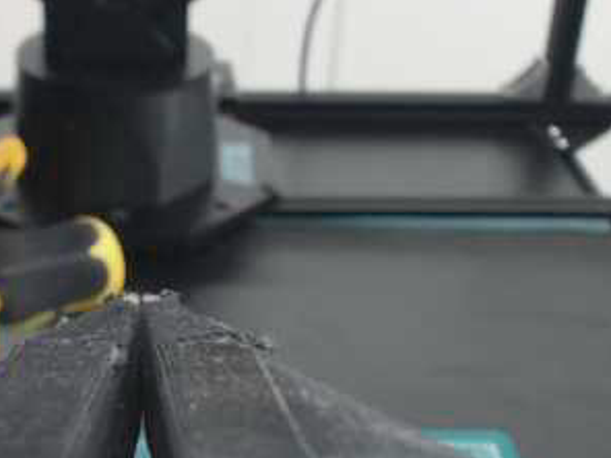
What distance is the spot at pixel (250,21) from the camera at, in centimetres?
About 221 centimetres.
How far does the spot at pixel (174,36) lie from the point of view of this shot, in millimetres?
About 818 millimetres.
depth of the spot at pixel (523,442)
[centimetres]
About 66 centimetres.
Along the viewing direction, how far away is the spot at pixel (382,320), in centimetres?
About 75 centimetres.
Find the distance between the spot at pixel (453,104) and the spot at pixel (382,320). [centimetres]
About 31 centimetres.
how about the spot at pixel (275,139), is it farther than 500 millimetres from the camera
Yes.
